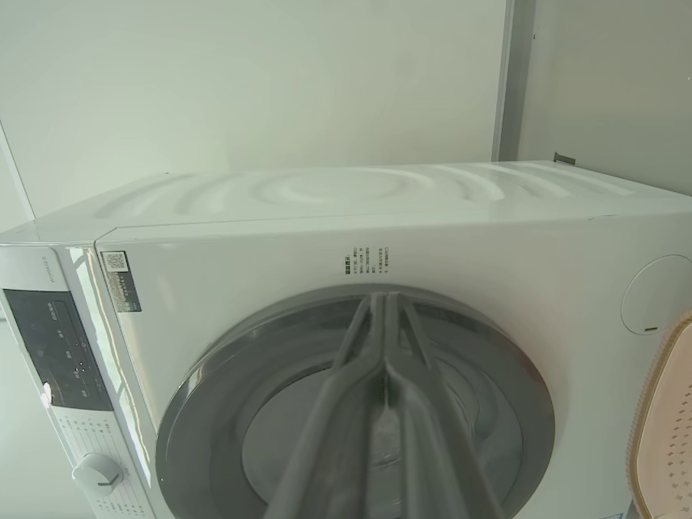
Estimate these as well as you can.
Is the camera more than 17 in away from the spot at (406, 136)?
Yes.

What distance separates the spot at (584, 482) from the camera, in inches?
Estimated at 21.1 in.

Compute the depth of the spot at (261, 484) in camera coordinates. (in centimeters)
The depth is 51.5 cm.

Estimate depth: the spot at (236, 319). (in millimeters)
The spot at (236, 319) sits about 442 mm away.

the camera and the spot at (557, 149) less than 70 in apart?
Yes.

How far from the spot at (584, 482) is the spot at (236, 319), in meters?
About 0.560 m.

